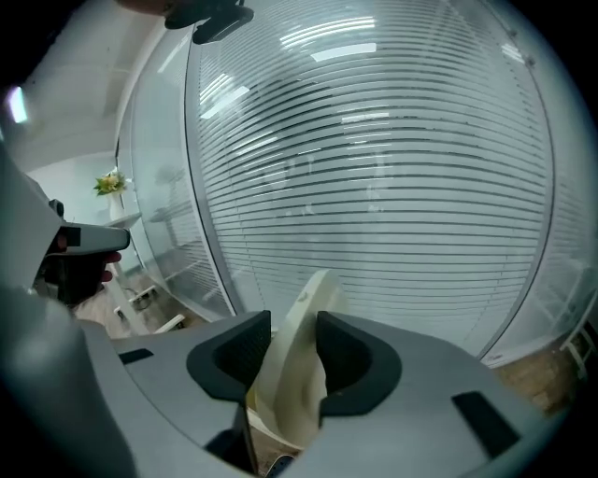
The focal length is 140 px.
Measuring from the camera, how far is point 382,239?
0.232 m

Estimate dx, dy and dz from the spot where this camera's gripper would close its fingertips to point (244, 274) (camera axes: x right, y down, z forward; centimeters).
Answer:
(-18.2, 6.3, 34.7)

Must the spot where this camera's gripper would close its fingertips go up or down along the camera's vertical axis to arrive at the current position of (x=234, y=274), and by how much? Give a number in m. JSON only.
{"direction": "down", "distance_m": 0.076}

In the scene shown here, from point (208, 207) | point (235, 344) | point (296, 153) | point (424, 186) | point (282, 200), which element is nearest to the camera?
point (235, 344)

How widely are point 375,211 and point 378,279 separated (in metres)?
0.140

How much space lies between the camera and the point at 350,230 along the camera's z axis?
253 mm

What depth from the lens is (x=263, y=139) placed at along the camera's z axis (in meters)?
0.257

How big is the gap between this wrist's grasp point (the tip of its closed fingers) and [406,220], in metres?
0.227

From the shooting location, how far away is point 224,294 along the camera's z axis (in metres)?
0.519

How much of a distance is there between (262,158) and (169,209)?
0.588 metres

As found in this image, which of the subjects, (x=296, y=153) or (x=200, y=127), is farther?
(x=200, y=127)

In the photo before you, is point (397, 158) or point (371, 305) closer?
point (397, 158)

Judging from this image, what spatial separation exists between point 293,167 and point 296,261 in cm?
21.1

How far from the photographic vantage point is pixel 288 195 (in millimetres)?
289

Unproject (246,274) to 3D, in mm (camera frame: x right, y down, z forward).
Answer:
(-181, 118, 451)

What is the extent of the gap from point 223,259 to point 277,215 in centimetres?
31.1

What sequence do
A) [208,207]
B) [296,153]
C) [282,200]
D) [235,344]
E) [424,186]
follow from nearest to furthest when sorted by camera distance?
[235,344]
[424,186]
[296,153]
[282,200]
[208,207]

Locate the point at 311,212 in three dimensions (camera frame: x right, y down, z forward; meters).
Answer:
(0.023, -0.054, 0.276)

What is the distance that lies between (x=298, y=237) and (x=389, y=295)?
23.7 centimetres

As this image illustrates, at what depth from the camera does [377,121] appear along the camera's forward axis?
0.167m

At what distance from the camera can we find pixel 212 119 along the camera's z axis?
28.0cm

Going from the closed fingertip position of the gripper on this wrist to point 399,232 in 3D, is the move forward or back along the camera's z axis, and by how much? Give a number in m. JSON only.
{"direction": "forward", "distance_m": 0.109}

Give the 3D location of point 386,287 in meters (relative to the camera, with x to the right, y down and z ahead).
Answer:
(0.180, 0.099, 0.261)

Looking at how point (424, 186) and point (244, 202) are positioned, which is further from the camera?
point (244, 202)

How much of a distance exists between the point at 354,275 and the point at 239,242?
1.067 ft

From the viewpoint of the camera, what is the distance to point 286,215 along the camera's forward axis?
0.998ft

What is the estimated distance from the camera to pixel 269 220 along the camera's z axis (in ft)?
1.071
